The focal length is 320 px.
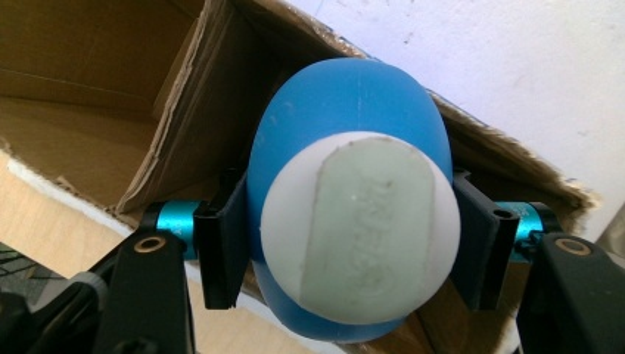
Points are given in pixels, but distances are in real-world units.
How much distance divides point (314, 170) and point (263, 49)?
0.460ft

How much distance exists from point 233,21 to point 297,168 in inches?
3.66

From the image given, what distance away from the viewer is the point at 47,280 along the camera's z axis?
1052 mm

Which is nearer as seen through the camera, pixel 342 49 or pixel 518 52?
pixel 342 49

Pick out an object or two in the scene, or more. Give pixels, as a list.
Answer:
- blue bottle [347, 111]

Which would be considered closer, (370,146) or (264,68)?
(370,146)

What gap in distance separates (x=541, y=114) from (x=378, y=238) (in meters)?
0.27

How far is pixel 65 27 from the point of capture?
0.567 ft

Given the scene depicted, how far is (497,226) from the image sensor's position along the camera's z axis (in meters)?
0.07

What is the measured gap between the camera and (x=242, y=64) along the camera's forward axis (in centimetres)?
16.2

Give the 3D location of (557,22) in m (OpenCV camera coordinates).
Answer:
(0.190, -0.119, 0.246)

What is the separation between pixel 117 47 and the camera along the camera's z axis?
8.41 inches

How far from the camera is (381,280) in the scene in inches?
2.60

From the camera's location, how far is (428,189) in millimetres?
63

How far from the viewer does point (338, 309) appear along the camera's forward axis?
6.7 cm

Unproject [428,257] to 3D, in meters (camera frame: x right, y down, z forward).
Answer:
(0.024, 0.017, 0.066)

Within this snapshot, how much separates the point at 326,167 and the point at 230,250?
36 mm

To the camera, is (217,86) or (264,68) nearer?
(217,86)
